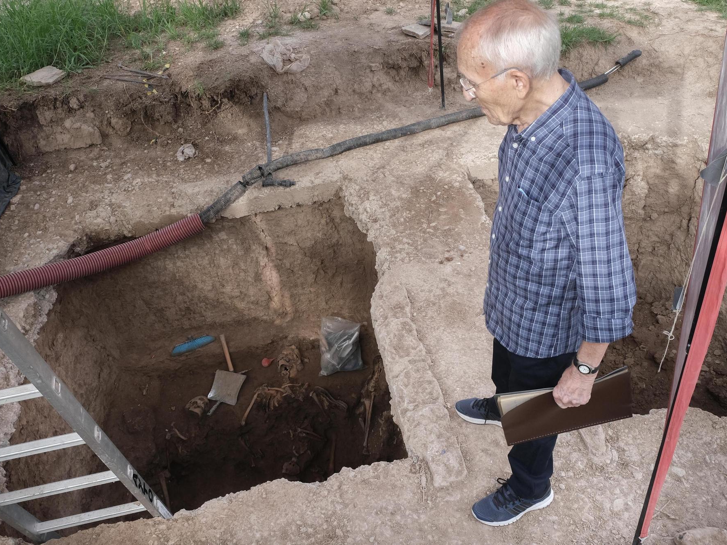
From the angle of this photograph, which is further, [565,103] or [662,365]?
[662,365]

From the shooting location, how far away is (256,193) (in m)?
4.38

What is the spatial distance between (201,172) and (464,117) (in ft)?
7.99

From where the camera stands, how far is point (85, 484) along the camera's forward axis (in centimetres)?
243

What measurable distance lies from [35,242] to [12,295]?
67cm

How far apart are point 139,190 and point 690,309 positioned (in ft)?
13.8

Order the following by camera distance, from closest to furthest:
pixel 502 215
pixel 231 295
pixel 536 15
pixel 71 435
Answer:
1. pixel 536 15
2. pixel 502 215
3. pixel 71 435
4. pixel 231 295

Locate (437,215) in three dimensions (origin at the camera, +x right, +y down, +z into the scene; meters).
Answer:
(0.55, -0.42, 3.91)

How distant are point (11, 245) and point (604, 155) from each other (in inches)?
170

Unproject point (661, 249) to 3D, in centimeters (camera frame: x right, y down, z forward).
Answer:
(263, -21, 469)

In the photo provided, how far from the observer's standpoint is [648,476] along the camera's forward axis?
2427 millimetres

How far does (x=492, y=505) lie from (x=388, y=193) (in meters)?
2.51

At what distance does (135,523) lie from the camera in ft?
8.28

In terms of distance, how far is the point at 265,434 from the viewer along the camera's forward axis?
4684 mm

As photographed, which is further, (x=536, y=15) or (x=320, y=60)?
(x=320, y=60)

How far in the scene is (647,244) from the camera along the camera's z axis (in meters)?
4.73

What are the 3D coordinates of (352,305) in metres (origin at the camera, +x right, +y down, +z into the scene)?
(-0.11, 0.31, 5.07)

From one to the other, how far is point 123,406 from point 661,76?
6.00m

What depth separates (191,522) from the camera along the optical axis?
2471mm

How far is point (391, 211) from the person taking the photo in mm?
4008

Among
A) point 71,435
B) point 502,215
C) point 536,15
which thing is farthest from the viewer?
point 71,435

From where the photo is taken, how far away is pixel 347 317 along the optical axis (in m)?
5.14
